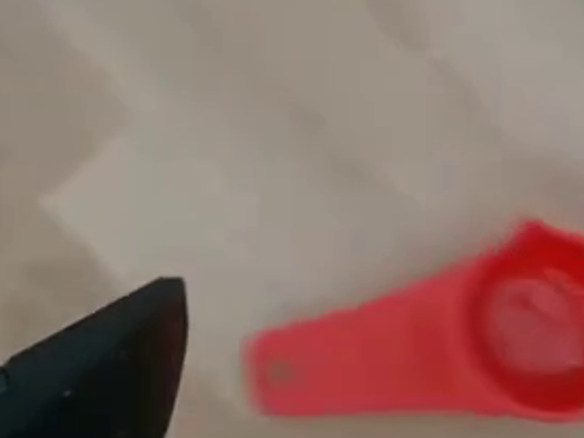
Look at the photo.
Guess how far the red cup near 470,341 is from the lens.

It's 222 millimeters away.

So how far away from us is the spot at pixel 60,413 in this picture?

Its depth is about 69 millimeters.

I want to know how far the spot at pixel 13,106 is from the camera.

Maybe 264 millimeters.

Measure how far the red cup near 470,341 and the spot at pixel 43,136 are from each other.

172 millimeters

